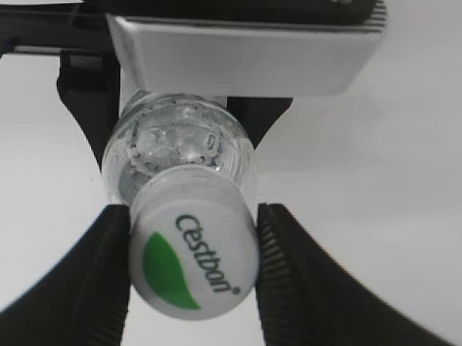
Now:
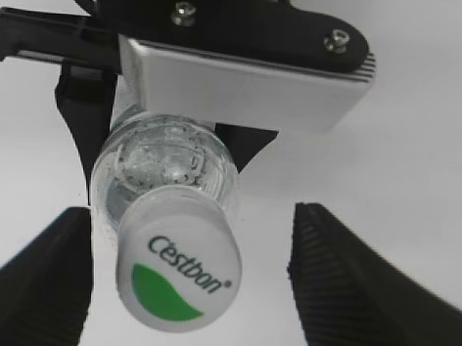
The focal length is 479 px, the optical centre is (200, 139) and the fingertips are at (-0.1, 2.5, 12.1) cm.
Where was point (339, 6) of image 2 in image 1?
out of view
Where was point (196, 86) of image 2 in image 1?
[190, 57]
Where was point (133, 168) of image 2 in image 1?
[149, 154]
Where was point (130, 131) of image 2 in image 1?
[137, 115]
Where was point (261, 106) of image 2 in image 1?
[267, 71]
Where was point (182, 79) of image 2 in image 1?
[175, 51]
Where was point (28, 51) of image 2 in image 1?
[25, 46]
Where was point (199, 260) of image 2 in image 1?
[210, 244]
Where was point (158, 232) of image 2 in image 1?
[164, 217]
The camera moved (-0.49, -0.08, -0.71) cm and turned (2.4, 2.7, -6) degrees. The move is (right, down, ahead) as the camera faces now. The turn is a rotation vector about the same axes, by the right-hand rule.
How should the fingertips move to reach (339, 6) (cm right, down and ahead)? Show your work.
In image 1: out of view, so can't triangulate
Depth by eye: about 28.4 cm
Right of the camera = (x - centre x) * depth / focal length = (339 - 200) * 28.4 / 479 = 8.2 cm
Down from the camera = (y - centre y) * depth / focal length = (6 - 139) * 28.4 / 479 = -7.9 cm
From the fingertips = (right, down, depth) - fingertips = (8.2, -7.9, 28.4) - (-0.1, 2.5, 12.1) = (8.3, -10.4, 16.3) cm
Would the fingertips close on that exact spot? no
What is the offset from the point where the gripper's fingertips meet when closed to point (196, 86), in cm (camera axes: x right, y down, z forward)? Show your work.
In image 1: (190, 57)
Lens distortion: small
Corrected for the turn = (190, 57) rotated by (-2.4, -2.7, 6) degrees = (175, 76)
Disparity in x = 175 - 196 = -21 px
Pixels from centre = 175 - 200 = -25 px
Depth = (focal length * move right - pixels from centre * move ahead) / disparity = (479 * (-0.49) - (-25) * (-0.71)) / (-21) = (-234.71 - 17.75) / (-21) = -252.46 / (-21) = 12.0 cm
Right of the camera = (x - centre x) * depth / focal length = (196 - 200) * 12.0 / 479 = -0.1 cm
Down from the camera = (y - centre y) * depth / focal length = (86 - 139) * 12.0 / 479 = -1.3 cm
From the fingertips = (right, down, depth) - fingertips = (-0.1, -1.3, 12.0) - (-0.1, 2.5, 12.1) = (0.0, -3.8, -0.1) cm
Would the fingertips close on that exact spot? no
